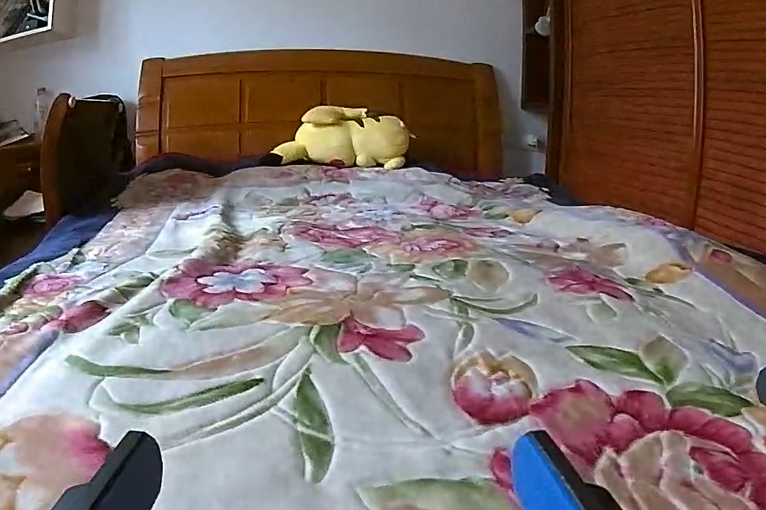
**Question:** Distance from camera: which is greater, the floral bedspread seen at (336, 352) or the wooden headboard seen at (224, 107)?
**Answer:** The farther one is the wooden headboard.

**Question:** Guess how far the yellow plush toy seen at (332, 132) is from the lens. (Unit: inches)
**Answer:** Maybe 60.1 inches.

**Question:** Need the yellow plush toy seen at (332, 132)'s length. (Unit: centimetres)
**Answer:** My estimate is 38.4 centimetres.

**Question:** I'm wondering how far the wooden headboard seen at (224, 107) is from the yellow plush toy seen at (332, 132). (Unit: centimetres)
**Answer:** Best guess: 46.0 centimetres.

